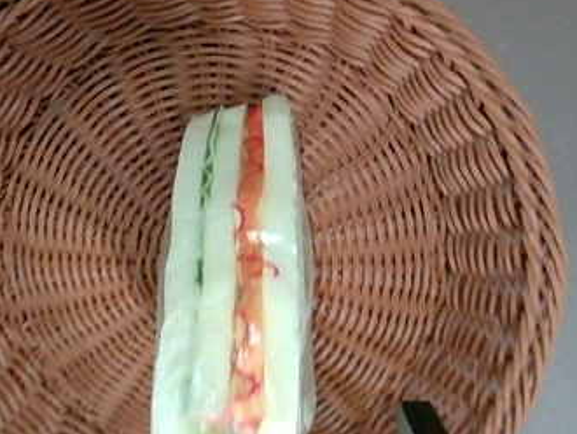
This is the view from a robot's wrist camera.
How far is the point at [231, 51] away from the point at [546, 25]?
a: 5.7 in b: 10.0 in
Answer:
a
distance camera the point at [231, 51]
a: 12.0 in b: 23.9 in
Answer:
a
how far away is the point at [478, 69] from the camera in this shot
a: 5.6 in b: 19.6 in c: 10.5 in
Answer:
c
I'd like the distance from the camera to the point at [401, 356].
a: 13.0 in b: 5.0 in c: 8.0 in
Answer:
a
